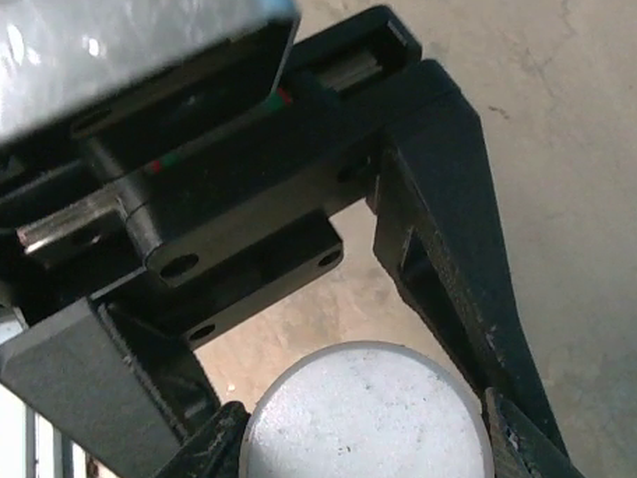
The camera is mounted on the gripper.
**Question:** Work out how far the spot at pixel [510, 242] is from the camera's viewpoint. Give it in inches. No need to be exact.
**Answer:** 17

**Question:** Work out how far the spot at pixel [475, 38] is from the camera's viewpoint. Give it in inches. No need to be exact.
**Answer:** 21

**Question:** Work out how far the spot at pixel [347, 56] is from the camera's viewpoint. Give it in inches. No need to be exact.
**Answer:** 5

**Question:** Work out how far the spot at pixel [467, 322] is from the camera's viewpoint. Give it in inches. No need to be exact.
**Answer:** 4

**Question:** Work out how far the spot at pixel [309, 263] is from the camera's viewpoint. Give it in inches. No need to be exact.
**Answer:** 6

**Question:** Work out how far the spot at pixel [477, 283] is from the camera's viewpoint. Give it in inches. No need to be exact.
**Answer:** 4

